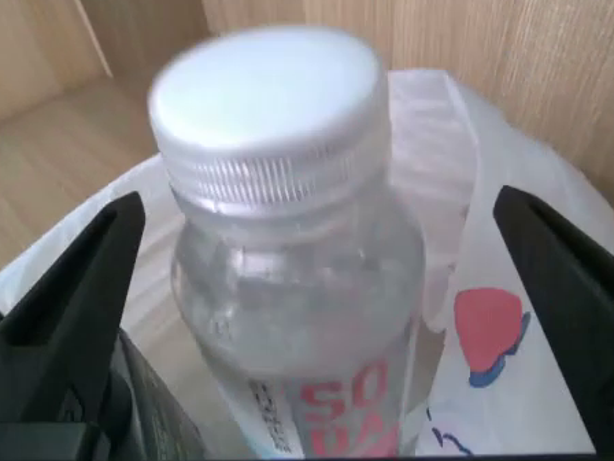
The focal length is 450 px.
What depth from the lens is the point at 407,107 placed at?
0.185 meters

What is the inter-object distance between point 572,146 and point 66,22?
0.500 meters

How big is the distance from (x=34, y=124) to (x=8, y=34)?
0.302ft

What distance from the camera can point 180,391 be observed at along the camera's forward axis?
231mm

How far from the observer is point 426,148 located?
0.180 meters

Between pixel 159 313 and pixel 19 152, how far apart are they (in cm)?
33.7

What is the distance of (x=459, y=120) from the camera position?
0.166 metres

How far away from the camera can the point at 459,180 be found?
0.552 feet

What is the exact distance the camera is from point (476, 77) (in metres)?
0.357

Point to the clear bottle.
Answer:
(284, 243)

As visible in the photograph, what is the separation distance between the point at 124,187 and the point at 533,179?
0.526 feet

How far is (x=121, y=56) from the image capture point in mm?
505

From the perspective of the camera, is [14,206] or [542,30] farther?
[14,206]

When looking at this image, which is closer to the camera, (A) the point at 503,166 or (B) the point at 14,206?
(A) the point at 503,166

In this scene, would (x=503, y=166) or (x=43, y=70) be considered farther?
(x=43, y=70)

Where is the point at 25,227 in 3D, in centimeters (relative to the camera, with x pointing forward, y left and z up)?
(35.5, 23.2, 0.3)

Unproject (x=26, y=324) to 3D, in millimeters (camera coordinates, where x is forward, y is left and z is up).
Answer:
(76, 49, -17)

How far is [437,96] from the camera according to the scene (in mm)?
171
